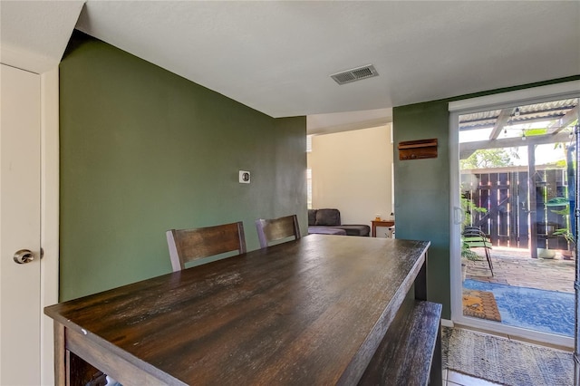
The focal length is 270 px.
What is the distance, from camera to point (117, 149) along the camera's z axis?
172 centimetres

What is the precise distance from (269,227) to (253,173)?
1.25m

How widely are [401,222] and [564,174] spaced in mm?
1342

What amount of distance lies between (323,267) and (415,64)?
62.1 inches

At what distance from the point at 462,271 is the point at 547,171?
1.13 metres

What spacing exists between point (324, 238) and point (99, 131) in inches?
64.3

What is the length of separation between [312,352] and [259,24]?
152cm

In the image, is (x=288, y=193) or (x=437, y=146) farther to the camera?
(x=288, y=193)

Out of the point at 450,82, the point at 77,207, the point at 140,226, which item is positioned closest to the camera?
the point at 77,207

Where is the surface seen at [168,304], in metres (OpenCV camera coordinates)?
(-0.38, 0.35, 0.84)

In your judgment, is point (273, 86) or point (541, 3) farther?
point (273, 86)

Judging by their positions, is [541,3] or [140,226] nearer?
[541,3]

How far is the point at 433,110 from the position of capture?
8.82ft

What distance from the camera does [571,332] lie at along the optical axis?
2.16 meters

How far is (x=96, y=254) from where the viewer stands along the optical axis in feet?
5.24

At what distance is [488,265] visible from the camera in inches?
102

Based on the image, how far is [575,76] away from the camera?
2094 millimetres

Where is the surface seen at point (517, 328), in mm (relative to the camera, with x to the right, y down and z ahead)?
(1971, 1176, 2326)

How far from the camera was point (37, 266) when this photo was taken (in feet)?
4.46

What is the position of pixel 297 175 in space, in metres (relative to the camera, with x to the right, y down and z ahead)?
(0.11, -0.25, 3.72)

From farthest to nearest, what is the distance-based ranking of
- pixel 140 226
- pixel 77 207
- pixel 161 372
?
1. pixel 140 226
2. pixel 77 207
3. pixel 161 372

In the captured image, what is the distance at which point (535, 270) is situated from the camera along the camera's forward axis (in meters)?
2.40

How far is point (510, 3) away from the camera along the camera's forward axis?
4.21ft
